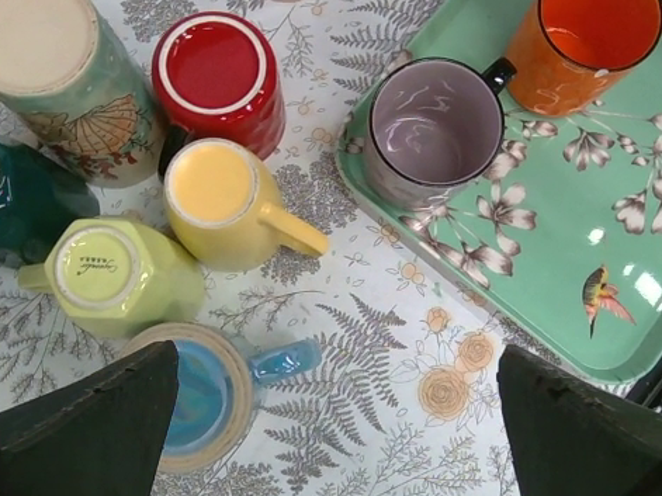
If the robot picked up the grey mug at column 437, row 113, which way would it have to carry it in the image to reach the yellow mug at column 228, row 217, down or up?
down
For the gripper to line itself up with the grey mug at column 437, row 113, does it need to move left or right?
right
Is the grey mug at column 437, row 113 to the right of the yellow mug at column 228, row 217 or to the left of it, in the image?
right
